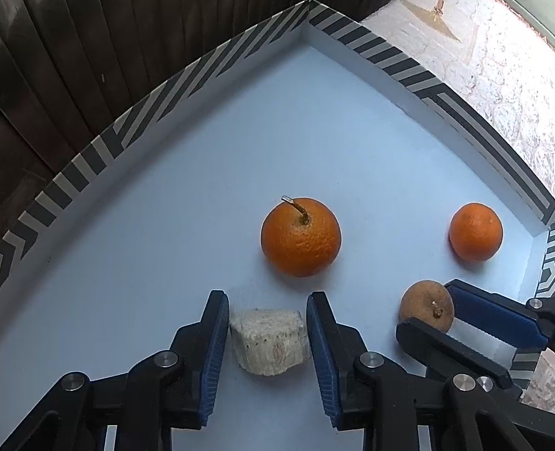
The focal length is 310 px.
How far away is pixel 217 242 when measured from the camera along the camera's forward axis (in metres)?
0.140

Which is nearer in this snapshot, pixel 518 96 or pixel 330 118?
pixel 330 118

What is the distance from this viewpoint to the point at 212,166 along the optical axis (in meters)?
0.151

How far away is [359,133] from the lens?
0.564 feet

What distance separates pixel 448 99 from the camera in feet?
0.513

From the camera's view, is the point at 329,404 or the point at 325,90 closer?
the point at 329,404

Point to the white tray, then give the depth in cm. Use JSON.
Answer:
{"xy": [168, 181], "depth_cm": 14.5}

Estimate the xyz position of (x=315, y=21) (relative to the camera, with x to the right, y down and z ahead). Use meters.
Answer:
(0.026, -0.132, 0.171)

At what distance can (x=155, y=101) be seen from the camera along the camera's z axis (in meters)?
0.124

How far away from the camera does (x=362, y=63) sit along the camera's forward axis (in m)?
0.177

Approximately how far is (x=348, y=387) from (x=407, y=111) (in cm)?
17.3

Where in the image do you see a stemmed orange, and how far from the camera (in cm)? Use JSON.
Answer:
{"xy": [301, 236], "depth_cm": 11.4}

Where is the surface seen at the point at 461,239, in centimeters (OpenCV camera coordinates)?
(9.6, 0.7, 14.2)

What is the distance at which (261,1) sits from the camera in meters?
0.273

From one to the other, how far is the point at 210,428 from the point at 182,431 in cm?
1.3

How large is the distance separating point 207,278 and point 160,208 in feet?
0.132

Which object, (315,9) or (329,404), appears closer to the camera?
(329,404)

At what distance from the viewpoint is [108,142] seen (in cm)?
11.5

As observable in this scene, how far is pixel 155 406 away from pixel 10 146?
0.174m
